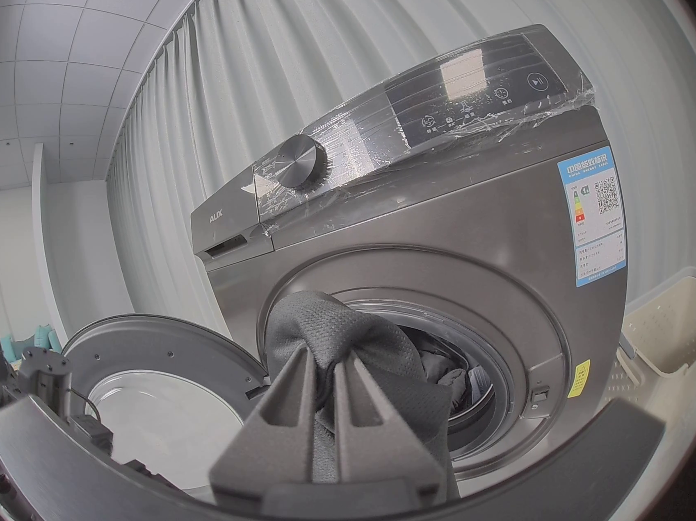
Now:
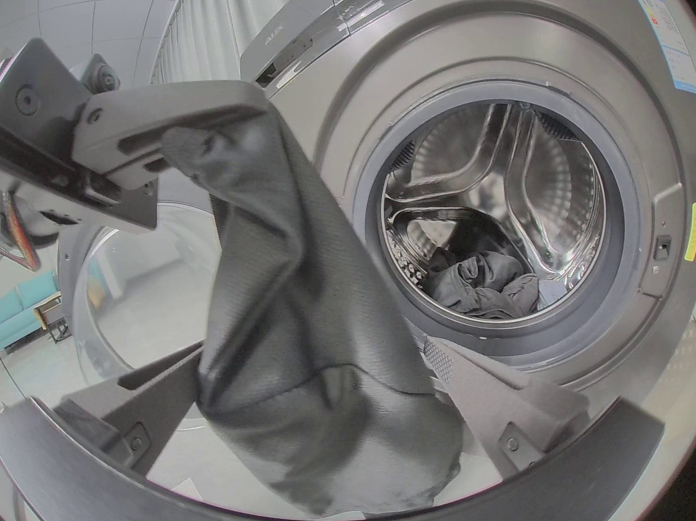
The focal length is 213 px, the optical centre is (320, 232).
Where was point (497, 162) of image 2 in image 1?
hidden
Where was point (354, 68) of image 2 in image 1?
[280, 277]
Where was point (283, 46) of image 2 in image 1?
[223, 237]
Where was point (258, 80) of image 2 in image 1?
[209, 252]
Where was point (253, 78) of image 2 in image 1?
[203, 250]
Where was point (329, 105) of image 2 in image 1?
[265, 297]
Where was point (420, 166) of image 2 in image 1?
hidden
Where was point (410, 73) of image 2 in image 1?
[322, 290]
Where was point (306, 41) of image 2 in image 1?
[241, 239]
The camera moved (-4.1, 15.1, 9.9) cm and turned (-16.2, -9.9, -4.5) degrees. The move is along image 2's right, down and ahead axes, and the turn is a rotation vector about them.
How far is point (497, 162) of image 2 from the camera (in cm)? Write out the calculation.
Match in image 1: hidden, so can't triangulate
Depth by eye: about 33.0 cm
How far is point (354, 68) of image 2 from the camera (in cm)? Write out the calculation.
Match in image 1: (280, 277)
Lens distortion: too large to triangulate
Depth by eye: about 19.0 cm
